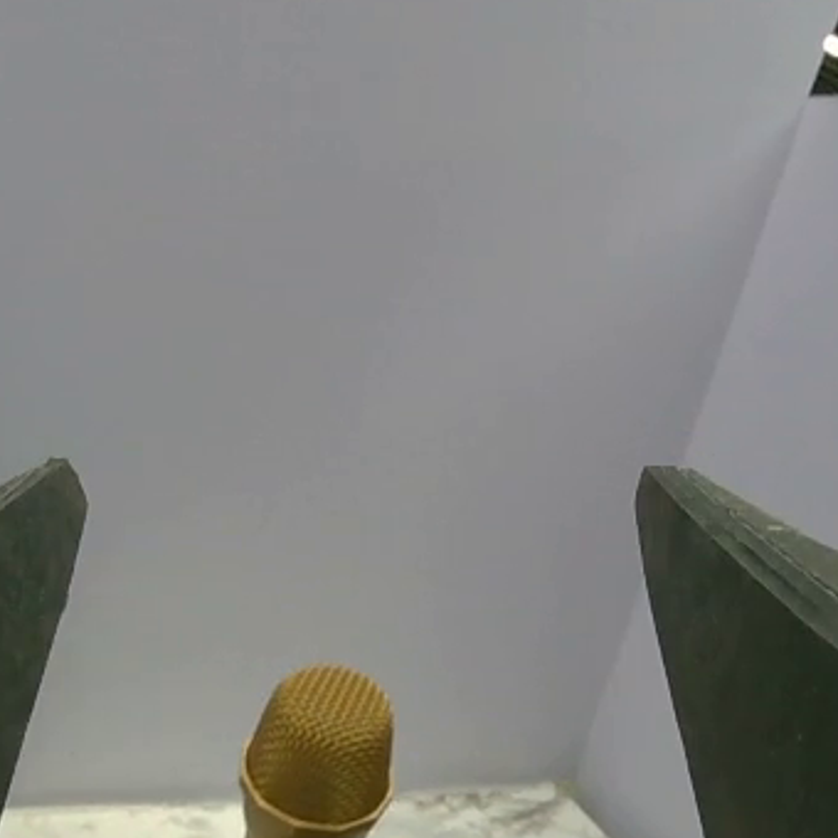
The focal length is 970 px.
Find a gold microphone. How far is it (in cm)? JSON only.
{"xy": [319, 752], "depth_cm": 28.8}
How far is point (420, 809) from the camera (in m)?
1.121
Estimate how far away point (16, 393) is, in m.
0.832
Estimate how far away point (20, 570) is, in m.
0.126
